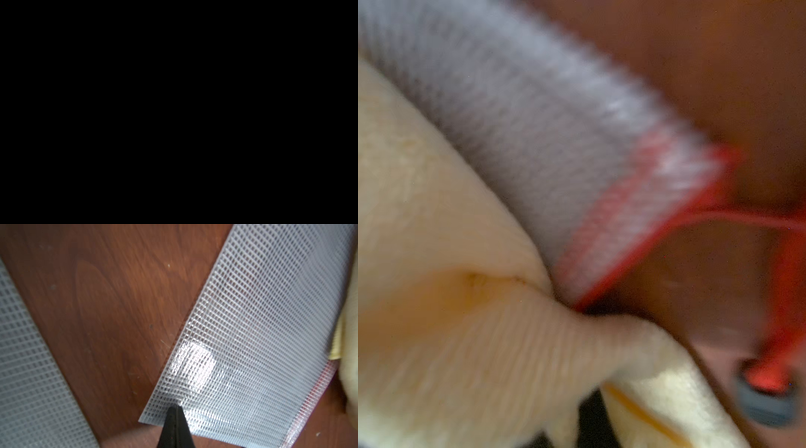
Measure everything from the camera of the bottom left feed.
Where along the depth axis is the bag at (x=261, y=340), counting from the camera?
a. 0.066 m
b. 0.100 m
b.
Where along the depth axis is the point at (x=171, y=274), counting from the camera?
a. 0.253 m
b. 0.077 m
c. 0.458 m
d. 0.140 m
b.
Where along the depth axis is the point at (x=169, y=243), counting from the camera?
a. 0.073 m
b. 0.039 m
a.
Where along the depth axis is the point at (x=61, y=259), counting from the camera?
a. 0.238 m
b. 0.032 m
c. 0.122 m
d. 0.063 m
d.
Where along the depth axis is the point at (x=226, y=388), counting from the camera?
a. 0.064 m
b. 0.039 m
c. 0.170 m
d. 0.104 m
d.
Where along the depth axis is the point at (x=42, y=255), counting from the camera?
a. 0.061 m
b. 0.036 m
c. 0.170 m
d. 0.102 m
a.
